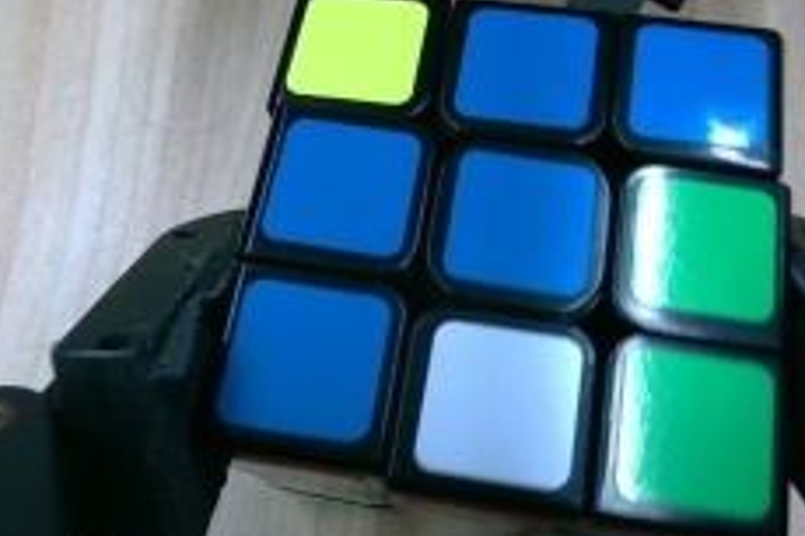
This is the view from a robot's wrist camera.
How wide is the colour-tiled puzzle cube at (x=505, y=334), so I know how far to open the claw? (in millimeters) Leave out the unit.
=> 51
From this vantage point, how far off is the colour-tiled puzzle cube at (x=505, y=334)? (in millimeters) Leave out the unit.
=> 70
